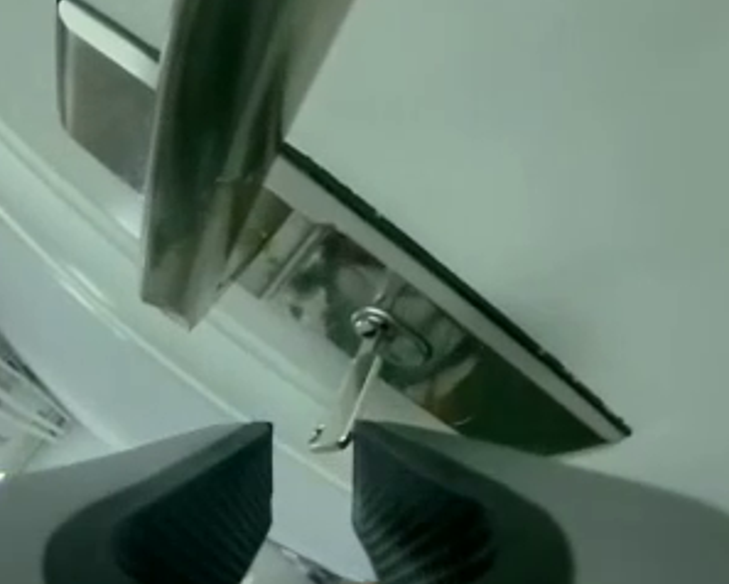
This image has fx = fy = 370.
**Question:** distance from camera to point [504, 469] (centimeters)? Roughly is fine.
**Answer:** 8 centimeters

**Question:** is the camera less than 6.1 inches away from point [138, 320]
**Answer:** No

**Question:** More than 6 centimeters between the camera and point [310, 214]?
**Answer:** Yes

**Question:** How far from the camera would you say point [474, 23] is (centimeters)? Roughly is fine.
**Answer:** 8 centimeters

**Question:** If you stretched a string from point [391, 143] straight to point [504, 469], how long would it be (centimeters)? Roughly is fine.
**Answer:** 9 centimeters

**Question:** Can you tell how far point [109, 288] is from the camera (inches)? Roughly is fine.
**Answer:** 9 inches

